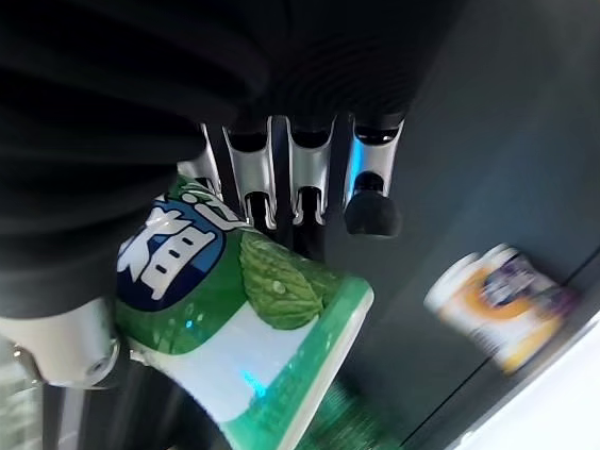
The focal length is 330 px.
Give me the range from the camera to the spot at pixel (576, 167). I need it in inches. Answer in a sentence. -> The camera is separated from the spot at pixel (576, 167) by 12.7 inches.
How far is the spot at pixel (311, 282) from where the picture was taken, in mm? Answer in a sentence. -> The spot at pixel (311, 282) sits 85 millimetres from the camera.
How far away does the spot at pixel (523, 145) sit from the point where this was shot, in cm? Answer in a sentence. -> The spot at pixel (523, 145) is at a depth of 34.1 centimetres.
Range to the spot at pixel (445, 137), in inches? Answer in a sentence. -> From where the picture was taken, the spot at pixel (445, 137) is about 14.9 inches away.
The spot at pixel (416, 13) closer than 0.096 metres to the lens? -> Yes
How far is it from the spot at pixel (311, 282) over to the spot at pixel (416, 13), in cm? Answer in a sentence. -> distance from the spot at pixel (311, 282) to the spot at pixel (416, 13) is roughly 5.9 centimetres
